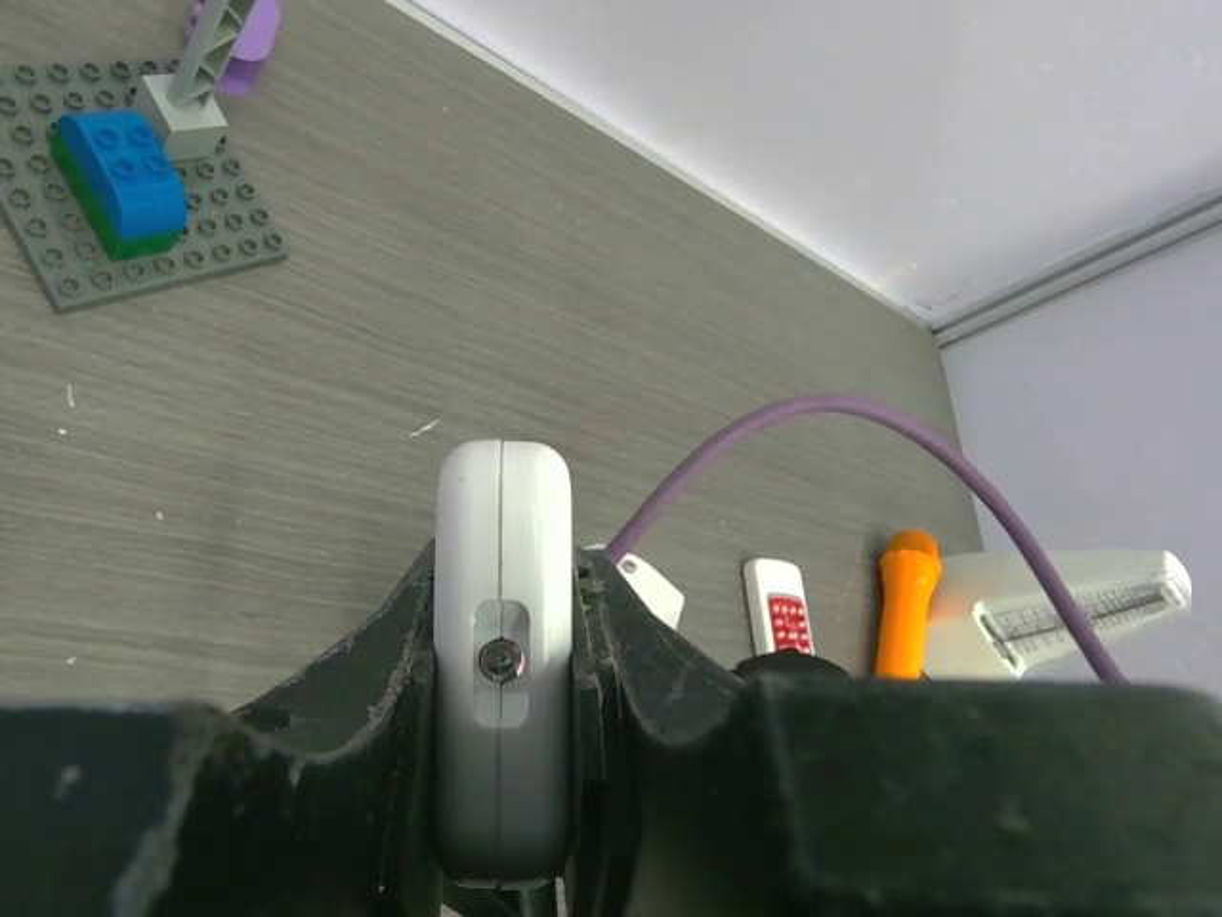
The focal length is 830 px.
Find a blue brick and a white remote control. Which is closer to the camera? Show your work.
Blue brick: at (109, 138), depth: about 37.8 cm
White remote control: at (503, 524), depth: about 10.2 cm
Depths: 10.2 < 37.8
Answer: white remote control
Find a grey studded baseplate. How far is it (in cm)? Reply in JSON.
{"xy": [2, 104], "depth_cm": 39.3}
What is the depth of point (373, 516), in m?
0.449
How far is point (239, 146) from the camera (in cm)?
47.7
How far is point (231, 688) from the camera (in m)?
0.376
